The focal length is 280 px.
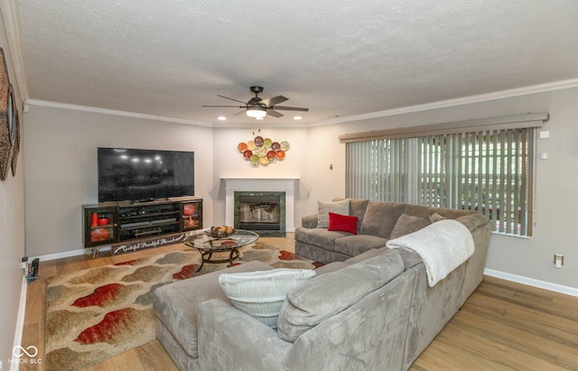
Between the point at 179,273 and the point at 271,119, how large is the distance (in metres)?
3.44

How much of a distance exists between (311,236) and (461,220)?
205cm

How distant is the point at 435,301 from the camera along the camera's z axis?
2.28m

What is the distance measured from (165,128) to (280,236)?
127 inches

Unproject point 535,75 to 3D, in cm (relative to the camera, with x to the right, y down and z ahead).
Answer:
(271, -121, 311)

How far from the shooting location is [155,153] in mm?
5305

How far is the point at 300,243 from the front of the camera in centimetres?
459

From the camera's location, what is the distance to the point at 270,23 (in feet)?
6.63

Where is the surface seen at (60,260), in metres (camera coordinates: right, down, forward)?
(-3.61, 1.18, 4.46)

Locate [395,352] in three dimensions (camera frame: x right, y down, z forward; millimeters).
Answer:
(675, 1063, 1800)

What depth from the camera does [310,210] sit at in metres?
6.45

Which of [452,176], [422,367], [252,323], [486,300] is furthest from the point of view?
[452,176]

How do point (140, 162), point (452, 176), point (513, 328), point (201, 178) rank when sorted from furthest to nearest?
point (201, 178) → point (140, 162) → point (452, 176) → point (513, 328)

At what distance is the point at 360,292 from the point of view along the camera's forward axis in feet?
4.89

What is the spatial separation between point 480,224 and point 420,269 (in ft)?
6.08

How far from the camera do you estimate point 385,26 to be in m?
2.08

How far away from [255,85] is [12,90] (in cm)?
223

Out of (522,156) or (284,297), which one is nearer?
(284,297)

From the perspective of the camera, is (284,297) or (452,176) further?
(452,176)

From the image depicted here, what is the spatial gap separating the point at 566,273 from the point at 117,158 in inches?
261

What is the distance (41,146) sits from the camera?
14.3 feet

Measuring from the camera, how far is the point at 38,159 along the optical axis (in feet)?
14.3

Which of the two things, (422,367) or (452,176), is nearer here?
(422,367)
